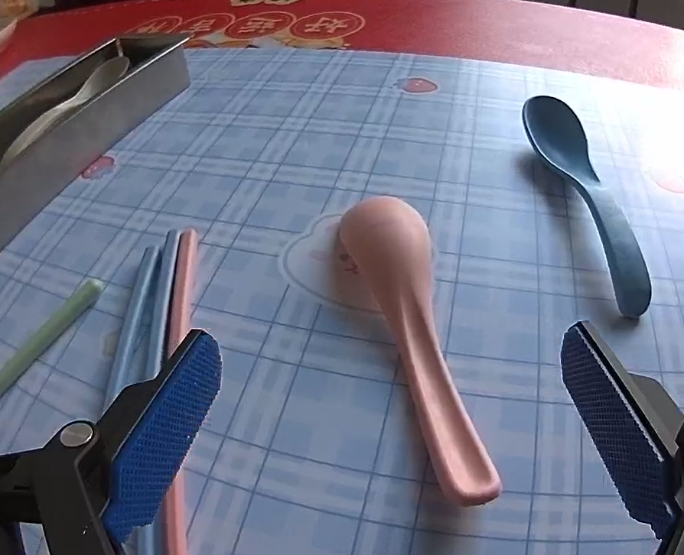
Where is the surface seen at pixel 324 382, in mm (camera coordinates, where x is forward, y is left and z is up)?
(166, 7, -38)

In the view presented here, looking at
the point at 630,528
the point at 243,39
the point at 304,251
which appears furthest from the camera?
the point at 243,39

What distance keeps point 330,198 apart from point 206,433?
0.423 feet

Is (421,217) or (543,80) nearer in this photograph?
(421,217)

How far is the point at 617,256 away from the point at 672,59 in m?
0.330

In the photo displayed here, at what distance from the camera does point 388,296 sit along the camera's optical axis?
0.576 ft

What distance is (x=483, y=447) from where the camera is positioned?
0.134 m

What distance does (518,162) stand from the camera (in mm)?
241

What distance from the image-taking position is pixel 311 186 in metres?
0.239

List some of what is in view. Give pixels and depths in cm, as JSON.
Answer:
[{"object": "pink spoon", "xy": [411, 301], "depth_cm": 17.2}]

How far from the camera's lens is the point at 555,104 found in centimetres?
24.2

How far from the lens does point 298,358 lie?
0.569 ft

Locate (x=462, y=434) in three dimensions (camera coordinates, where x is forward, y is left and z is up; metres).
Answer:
(0.138, -0.036, -0.050)

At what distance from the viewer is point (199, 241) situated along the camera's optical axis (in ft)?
0.716

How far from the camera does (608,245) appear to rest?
0.175m

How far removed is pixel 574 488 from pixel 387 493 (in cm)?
6.0

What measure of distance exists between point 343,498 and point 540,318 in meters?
0.101

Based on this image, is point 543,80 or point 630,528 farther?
point 543,80
